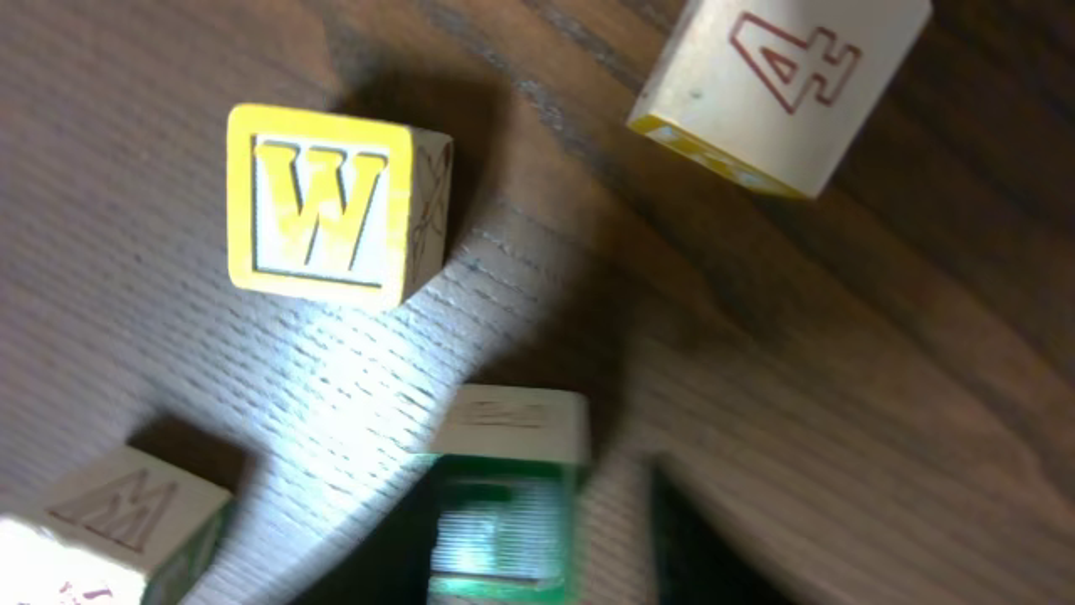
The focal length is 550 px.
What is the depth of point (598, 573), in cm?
13.5
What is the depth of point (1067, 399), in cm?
11.7
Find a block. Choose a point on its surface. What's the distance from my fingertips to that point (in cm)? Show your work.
Where the fingertips would meet: at (531, 500), depth ≈ 9.5 cm
Block: at (338, 177), depth ≈ 8.5 cm
Forward = object depth - fingertip depth = 8.5 - 9.5 = -1.0 cm
Right of the fingertips ≈ -3.0 cm
Down from the fingertips ≈ -5.4 cm
Straight-line distance = √(forward² + right² + down²) = √((-1.0)² + (-3.0)² + (-5.4)²) = 6.3 cm
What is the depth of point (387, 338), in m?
0.123
